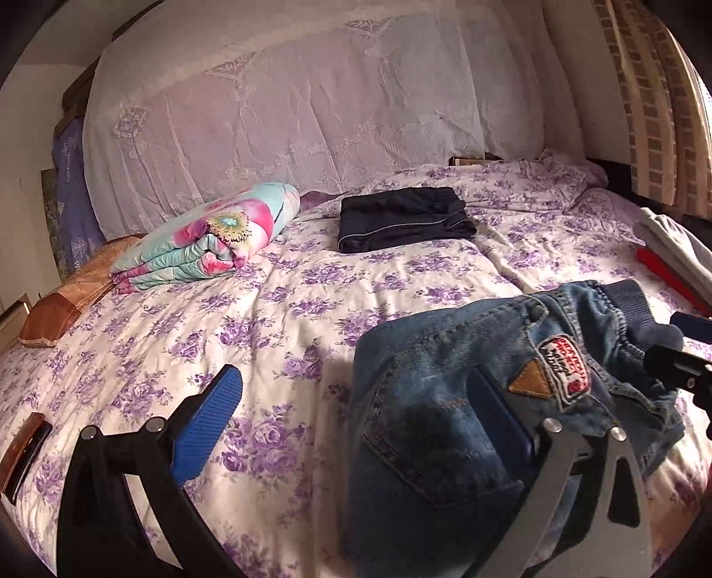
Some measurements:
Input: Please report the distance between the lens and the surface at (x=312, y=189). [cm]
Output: around 81.4 centimetres
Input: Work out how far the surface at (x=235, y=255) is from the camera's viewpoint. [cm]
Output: around 46.7 centimetres
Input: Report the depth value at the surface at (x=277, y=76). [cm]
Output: around 62.7 centimetres
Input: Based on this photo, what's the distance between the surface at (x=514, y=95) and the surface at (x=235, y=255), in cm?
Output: around 90.3 centimetres
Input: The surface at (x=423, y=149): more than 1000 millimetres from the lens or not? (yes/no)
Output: no
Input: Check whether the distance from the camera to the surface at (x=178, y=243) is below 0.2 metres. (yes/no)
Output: no
